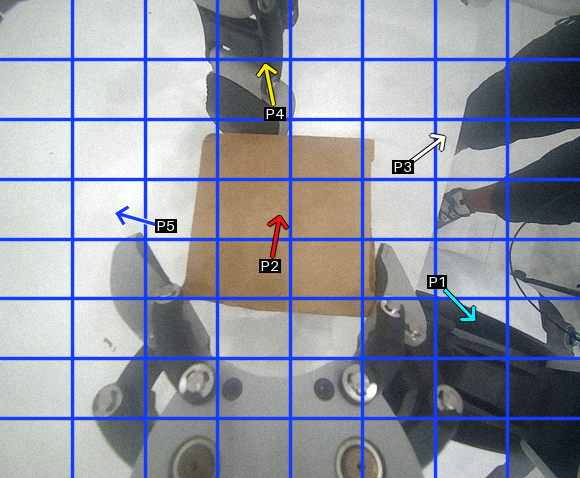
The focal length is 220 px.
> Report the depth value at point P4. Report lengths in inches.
3.6
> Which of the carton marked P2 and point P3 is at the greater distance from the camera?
point P3
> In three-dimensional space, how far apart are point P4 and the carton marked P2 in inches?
2.6
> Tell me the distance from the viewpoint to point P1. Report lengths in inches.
20.8
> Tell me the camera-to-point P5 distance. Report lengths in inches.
6.7
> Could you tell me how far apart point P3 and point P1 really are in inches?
21.8
